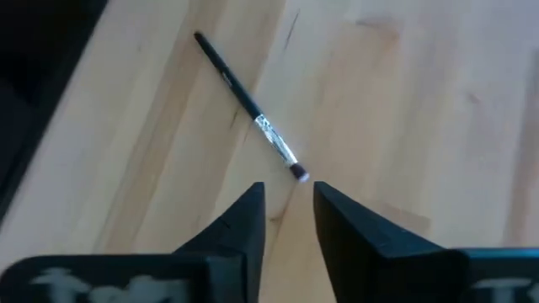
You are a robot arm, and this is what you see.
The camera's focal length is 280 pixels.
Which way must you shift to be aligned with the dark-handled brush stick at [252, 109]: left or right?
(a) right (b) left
(b) left
